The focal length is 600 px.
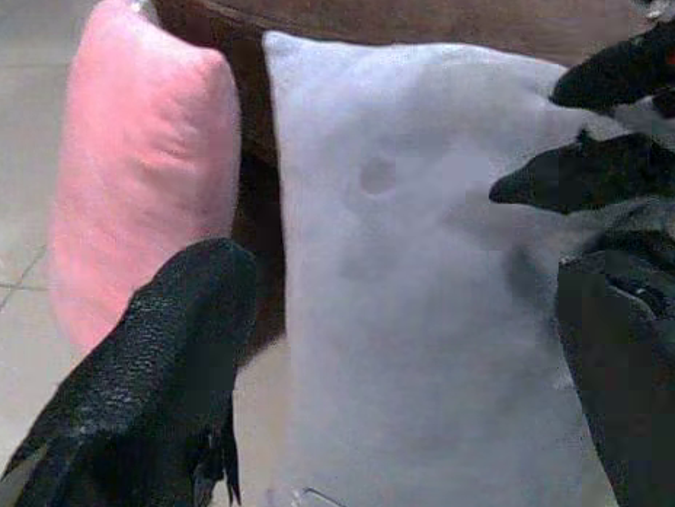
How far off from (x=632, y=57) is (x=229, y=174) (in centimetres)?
34.1

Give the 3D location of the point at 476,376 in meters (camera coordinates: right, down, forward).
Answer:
(0.081, 0.071, 0.346)

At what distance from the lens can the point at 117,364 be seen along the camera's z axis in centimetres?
6.6

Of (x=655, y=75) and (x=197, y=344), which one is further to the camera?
(x=655, y=75)

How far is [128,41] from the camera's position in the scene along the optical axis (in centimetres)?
47.8

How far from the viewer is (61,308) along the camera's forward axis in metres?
0.615

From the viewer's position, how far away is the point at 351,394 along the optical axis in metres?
0.391

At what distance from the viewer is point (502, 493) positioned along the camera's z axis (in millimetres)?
388

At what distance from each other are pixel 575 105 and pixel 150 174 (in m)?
0.335

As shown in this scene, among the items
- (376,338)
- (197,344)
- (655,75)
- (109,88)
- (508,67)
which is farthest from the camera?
(109,88)

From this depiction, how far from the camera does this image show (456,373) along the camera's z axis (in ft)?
1.141

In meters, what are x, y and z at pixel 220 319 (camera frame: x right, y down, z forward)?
(-0.016, 0.009, 0.083)

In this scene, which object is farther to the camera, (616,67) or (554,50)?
(554,50)

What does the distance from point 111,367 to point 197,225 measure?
1.497ft

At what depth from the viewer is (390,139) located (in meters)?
0.330

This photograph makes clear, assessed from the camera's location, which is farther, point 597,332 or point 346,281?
point 346,281

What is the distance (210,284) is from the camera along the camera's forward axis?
81 mm

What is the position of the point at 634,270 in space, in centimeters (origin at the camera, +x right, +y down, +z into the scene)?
(4.2, 0.2, 8.3)

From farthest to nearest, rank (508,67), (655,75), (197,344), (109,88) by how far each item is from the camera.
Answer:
1. (109,88)
2. (508,67)
3. (655,75)
4. (197,344)

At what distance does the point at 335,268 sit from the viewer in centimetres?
36.6

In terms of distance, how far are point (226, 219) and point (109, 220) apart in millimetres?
100

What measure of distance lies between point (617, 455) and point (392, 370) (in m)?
0.288

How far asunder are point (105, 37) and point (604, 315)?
1.715ft
